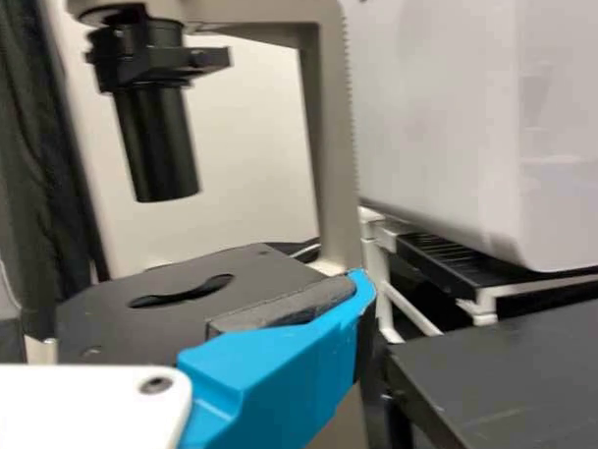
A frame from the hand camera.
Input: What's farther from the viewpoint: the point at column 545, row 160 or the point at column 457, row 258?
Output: point at column 457, row 258
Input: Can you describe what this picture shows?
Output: A white and blue gripper is in front of a beige, microscope-like instrument with a dark stage, with a big white plastic container on a rack to the right.
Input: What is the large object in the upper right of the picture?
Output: A white plastic container
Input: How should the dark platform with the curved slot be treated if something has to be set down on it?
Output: Lower the item slowly and gently so the platform isn't knocked or scratched.
